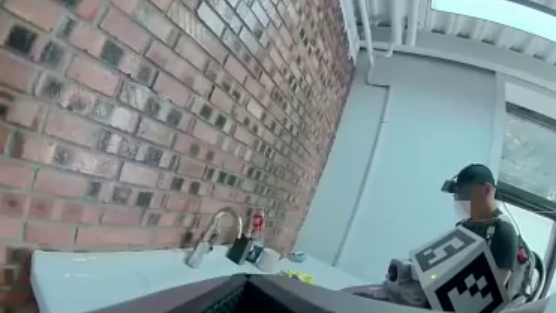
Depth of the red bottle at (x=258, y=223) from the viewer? approx. 42.1 inches
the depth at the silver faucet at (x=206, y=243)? approx. 30.3 inches
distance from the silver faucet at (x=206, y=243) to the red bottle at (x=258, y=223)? approx. 14.2 inches
